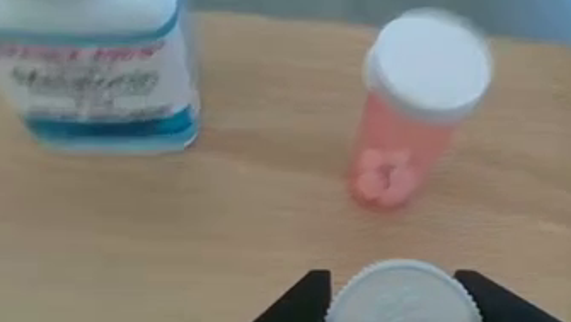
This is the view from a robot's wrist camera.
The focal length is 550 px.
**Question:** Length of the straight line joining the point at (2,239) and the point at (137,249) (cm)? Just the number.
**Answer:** 4

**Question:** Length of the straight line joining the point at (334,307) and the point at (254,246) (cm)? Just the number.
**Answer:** 8

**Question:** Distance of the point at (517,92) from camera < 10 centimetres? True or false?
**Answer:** False

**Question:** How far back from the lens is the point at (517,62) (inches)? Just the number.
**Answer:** 8

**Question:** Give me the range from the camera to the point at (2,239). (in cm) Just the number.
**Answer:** 16

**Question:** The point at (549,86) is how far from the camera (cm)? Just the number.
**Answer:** 20

